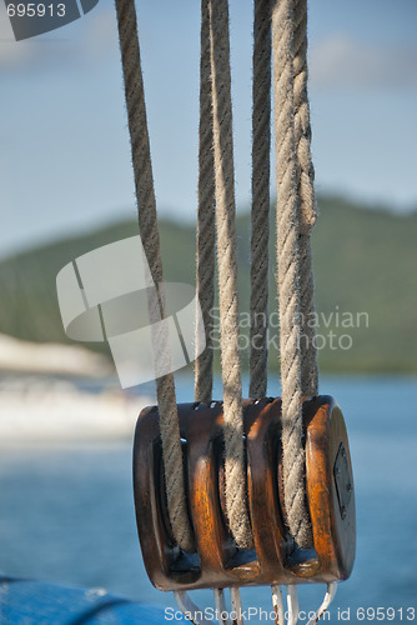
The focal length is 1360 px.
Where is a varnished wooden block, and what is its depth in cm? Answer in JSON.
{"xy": [261, 499], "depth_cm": 113.6}
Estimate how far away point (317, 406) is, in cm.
114.2
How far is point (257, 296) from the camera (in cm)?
117.3
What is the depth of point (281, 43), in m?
1.14
